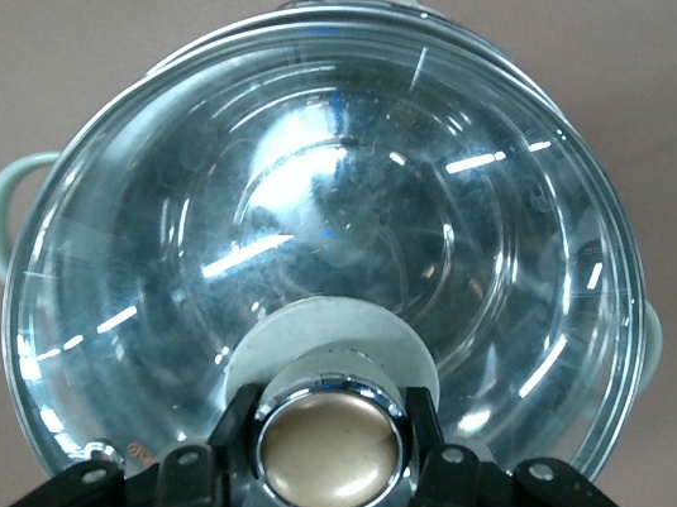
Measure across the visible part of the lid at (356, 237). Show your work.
True size ~ 23.2 cm
Opposite edges: (21, 235), (632, 239)
Size in the image = sqrt((632 - 21)**2 + (239 - 235)**2) = 611 px
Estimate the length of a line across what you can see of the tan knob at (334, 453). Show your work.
True size ~ 3.9 cm
Opposite edges: (258, 453), (399, 453)
Size in the image = 399 - 258 = 141 px
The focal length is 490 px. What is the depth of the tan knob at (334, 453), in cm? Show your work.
Depth = focal length * true size / size in the image = 490 * 3.9 / 141 = 13.6 cm
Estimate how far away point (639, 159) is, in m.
0.339
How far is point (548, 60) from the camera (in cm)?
32.3
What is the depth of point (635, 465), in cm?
38.7
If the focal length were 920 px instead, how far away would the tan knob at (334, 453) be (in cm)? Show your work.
Depth = focal length * true size / size in the image = 920 * 3.9 / 141 = 25.4 cm
